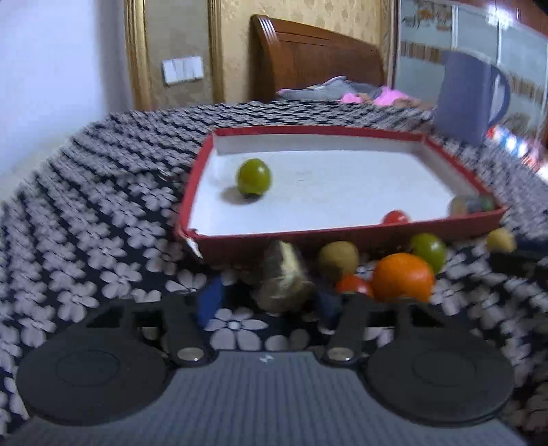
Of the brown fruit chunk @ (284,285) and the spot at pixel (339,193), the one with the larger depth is the spot at pixel (339,193).
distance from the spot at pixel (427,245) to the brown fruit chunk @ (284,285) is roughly 0.109m
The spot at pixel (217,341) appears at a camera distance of 0.127m.
